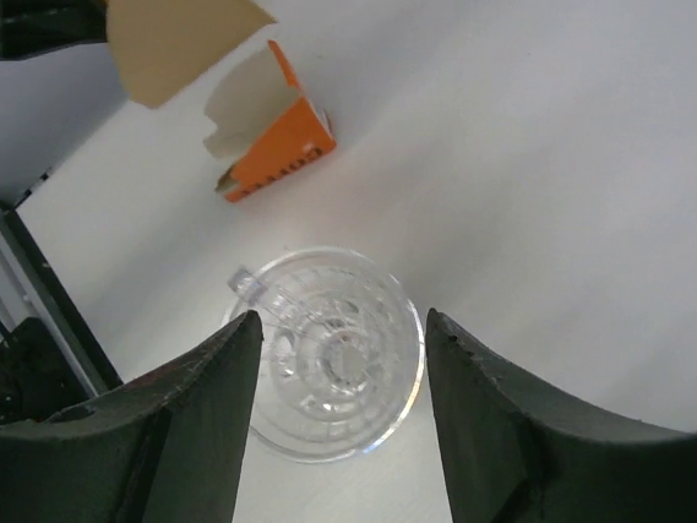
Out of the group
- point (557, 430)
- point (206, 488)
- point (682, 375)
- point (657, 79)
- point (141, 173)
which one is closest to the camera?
point (557, 430)

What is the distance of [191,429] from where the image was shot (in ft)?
0.273

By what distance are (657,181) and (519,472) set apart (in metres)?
0.433

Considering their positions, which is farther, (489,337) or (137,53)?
(489,337)

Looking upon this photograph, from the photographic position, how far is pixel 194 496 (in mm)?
85

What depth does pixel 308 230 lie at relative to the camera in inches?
19.13

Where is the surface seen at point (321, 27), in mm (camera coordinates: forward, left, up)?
(544, 31, 268)

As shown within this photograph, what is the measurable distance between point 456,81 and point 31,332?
52.9 cm

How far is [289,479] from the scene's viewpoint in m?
0.429

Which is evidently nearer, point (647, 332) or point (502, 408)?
point (502, 408)

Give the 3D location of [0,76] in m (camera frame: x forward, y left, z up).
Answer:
(0.545, 0.397, 0.211)

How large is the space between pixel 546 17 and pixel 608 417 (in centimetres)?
51.2

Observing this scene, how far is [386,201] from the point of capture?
47.2 cm

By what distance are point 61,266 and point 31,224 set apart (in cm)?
7.8

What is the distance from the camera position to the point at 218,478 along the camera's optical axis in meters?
0.100

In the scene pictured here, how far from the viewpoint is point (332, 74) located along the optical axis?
0.525 meters

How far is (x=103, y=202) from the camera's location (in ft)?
1.841

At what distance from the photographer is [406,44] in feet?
1.675

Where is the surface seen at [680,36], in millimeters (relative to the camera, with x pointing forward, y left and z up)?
(438, -310, 211)

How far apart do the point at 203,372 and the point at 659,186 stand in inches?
17.49

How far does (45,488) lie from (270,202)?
46.7 centimetres

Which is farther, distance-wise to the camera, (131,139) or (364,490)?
(131,139)

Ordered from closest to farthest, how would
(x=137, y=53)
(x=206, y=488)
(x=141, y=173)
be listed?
(x=206, y=488) → (x=137, y=53) → (x=141, y=173)
